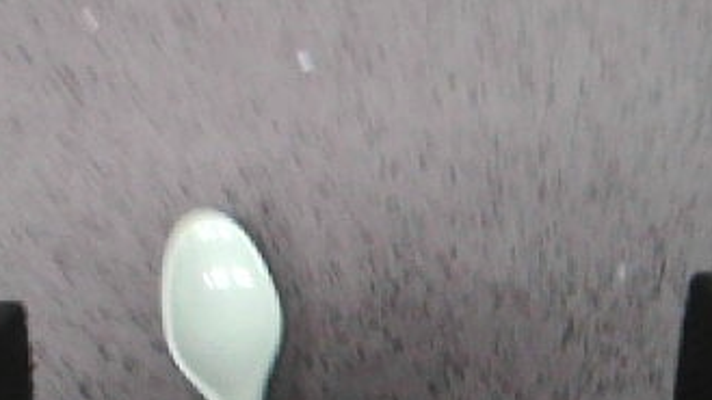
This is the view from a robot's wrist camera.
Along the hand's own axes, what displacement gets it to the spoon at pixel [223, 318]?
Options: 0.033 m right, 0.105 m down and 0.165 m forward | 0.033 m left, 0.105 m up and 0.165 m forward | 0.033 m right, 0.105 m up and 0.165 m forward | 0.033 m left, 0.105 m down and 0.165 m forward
0.033 m left, 0.105 m down and 0.165 m forward
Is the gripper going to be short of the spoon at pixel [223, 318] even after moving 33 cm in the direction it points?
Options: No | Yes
No
